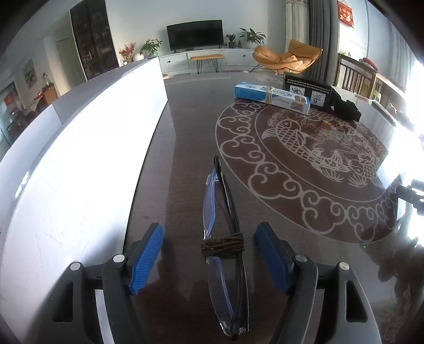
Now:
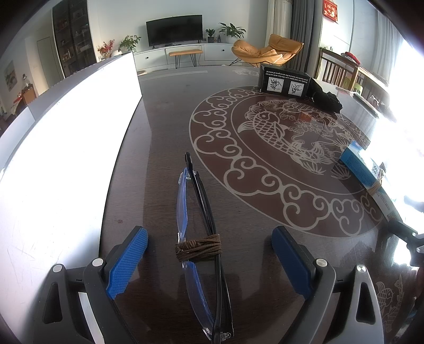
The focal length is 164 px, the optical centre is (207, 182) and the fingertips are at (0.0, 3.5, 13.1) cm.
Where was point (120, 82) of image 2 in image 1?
[148, 86]
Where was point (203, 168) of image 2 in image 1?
[229, 171]
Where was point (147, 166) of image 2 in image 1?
[172, 166]
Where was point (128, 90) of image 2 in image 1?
[155, 94]
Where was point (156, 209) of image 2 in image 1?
[183, 208]
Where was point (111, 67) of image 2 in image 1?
[140, 71]
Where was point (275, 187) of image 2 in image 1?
[296, 192]
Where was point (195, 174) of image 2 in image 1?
[222, 176]
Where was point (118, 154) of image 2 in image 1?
[146, 154]
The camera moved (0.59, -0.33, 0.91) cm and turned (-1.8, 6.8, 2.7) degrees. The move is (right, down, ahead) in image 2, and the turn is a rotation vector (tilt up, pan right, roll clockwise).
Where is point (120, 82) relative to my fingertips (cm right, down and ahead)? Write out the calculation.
In image 1: (148, 86)
Lens distortion: too large to triangulate
Depth ≈ 17.2 cm
Right of the camera ≈ -12.2 cm
Down from the camera ≈ -14.0 cm
From the fingertips = (right, down, depth) − fingertips = (-12.2, -14.0, 17.2) − (0.0, 3.5, 13.1) = (-12.2, -17.5, 4.1) cm
Would the fingertips close on that exact spot? no
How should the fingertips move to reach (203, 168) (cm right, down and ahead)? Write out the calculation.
In image 1: (229, 171)
Lens distortion: small
With the camera's turn undone = (229, 171) rotated by (1.8, -6.8, -2.7) degrees = (209, 165)
Shift in x = 209 − 203 = 6 px, too small to triangulate
Depth ≈ 16.2 cm
Right of the camera = (x − centre x) × depth / focal length = (203 − 207) × 16.2 / 164 = -0.4 cm
Down from the camera = (y − centre y) × depth / focal length = (168 − 182) × 16.2 / 164 = -1.4 cm
From the fingertips = (right, down, depth) − fingertips = (-0.4, -1.4, 16.2) − (0.0, 3.5, 13.1) = (-0.4, -4.9, 3.1) cm
Would the fingertips close on that exact spot? no
